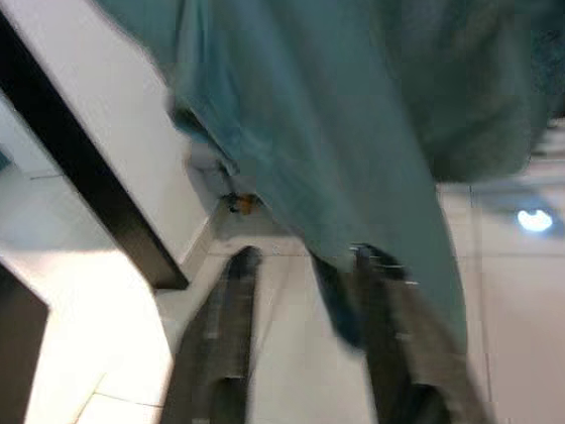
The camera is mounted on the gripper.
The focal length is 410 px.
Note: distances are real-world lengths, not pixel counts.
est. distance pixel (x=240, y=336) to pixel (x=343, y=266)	51 millimeters
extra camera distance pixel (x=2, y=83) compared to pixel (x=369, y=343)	805 millimeters
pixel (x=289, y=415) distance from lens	869 millimeters
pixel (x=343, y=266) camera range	122 millimeters
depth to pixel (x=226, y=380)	70 millimeters
